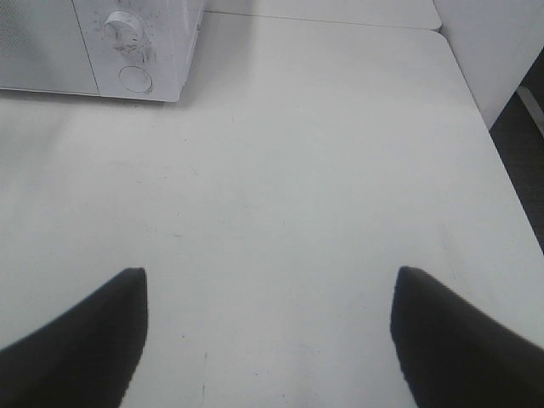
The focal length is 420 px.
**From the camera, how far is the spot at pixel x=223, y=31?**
64.4 centimeters.

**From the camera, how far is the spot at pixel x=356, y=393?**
32.9 centimeters.

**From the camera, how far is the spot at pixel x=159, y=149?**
47.9 centimeters.

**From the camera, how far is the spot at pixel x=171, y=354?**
33.8 centimeters.

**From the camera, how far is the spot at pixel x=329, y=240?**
41.6 centimeters.

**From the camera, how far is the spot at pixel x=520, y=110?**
175.0 centimeters.

